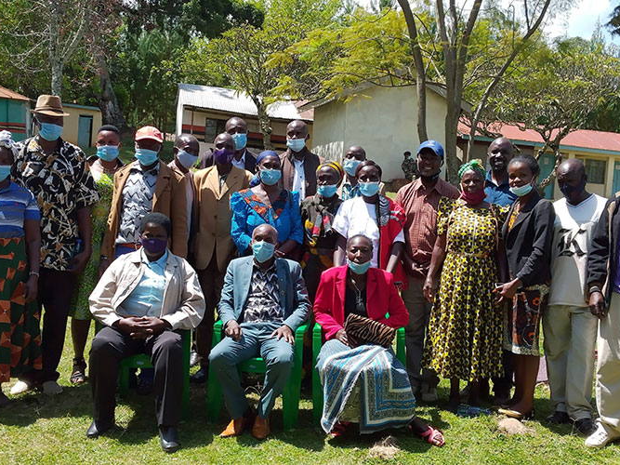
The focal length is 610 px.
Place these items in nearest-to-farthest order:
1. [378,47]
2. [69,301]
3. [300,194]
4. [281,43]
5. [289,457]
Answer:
[289,457]
[69,301]
[300,194]
[378,47]
[281,43]

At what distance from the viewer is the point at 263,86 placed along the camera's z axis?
79.6 ft

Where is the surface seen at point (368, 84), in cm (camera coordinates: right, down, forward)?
(198, -503, 2062)

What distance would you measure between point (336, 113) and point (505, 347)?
18584 mm

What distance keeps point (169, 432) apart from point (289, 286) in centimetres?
145

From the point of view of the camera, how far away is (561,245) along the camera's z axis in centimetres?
473

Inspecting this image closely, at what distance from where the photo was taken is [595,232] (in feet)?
14.9

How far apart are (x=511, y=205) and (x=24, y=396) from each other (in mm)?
4398

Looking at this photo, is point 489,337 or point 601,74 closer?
point 489,337

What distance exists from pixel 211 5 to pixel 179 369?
30.4m

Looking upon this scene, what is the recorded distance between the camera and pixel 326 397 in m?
4.38

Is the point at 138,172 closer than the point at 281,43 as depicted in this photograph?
Yes

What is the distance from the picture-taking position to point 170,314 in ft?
15.2

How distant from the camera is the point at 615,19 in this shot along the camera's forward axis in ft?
29.7

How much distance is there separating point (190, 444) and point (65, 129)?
95.1 feet

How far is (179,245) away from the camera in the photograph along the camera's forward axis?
5.21 meters

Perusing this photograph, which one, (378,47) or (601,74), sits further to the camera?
(601,74)

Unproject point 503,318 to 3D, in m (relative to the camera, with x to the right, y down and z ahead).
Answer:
(1.54, 0.69, 4.89)

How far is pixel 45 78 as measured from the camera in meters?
28.2

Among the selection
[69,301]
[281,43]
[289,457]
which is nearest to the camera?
[289,457]

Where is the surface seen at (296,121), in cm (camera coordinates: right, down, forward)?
(-14, -117, 637)

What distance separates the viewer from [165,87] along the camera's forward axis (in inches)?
1348

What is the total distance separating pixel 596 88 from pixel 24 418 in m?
24.5
